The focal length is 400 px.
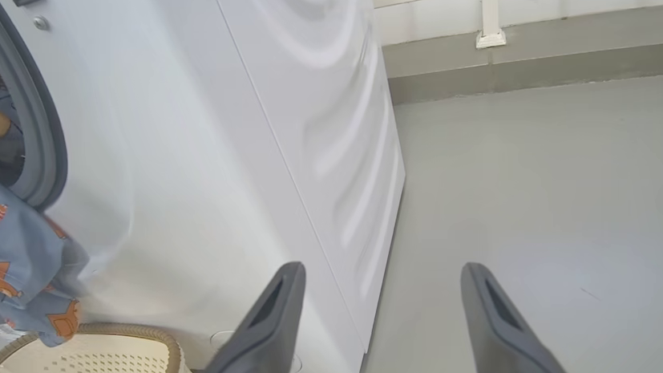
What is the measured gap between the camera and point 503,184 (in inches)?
23.60

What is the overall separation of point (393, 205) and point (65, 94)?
42.1cm

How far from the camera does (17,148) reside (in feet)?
1.14

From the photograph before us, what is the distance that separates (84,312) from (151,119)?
1.112 ft

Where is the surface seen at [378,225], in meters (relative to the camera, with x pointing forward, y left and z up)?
(0.506, -0.063, -0.051)

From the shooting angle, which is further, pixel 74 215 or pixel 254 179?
pixel 74 215

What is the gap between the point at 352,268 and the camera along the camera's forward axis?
41.4 centimetres

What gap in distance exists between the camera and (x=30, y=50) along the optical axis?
0.26 metres

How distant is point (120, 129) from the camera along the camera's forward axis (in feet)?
0.84

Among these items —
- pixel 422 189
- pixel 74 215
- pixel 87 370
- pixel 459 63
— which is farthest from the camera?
pixel 459 63

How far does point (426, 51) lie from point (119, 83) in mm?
783

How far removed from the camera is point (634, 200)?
1.613ft

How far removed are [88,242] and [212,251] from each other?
0.480 ft

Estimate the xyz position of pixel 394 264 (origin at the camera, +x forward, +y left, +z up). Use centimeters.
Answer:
(55.0, -9.2, -11.1)

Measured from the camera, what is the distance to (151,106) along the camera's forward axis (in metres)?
0.23

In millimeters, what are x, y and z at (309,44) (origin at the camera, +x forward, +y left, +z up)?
(336, 17, 118)

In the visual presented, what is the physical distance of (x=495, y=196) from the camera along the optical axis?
0.59 metres

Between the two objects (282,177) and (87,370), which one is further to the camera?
(87,370)

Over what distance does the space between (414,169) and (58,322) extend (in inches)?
21.51

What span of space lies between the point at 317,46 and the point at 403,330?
33.5cm

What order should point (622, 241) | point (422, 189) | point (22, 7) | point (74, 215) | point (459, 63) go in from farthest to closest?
1. point (459, 63)
2. point (422, 189)
3. point (622, 241)
4. point (74, 215)
5. point (22, 7)

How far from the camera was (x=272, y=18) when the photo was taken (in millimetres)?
284
